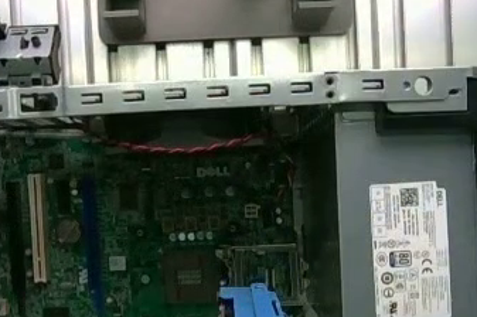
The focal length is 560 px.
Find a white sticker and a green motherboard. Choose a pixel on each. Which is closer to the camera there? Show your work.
White sticker: pixel (409, 229), depth ~ 31.1 cm
Green motherboard: pixel (118, 242), depth ~ 45.2 cm
Comparison: 31.1 < 45.2
Closer to the camera: white sticker
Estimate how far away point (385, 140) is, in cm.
30.9
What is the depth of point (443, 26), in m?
0.466
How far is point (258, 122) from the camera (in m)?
0.434
